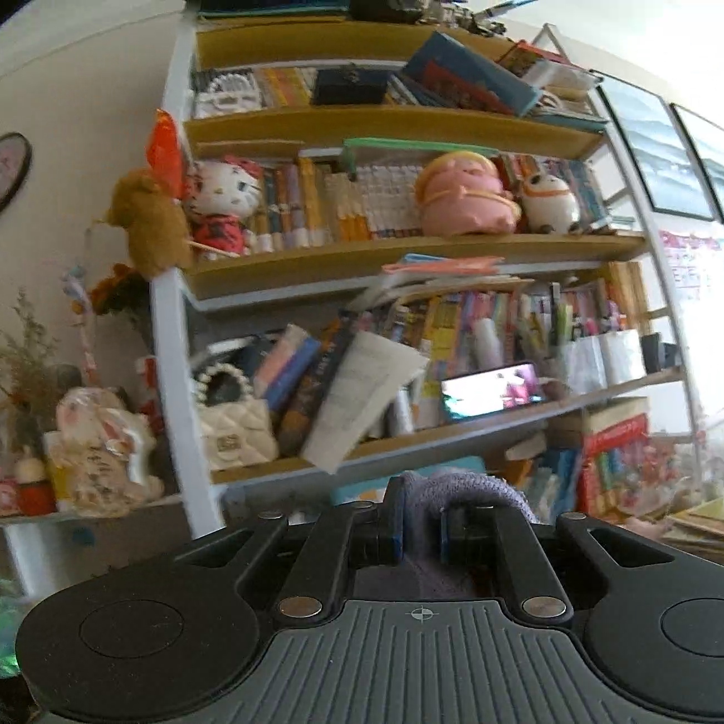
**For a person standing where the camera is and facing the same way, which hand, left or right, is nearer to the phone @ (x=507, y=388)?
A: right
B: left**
A: right

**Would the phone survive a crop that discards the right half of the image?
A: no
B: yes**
A: no

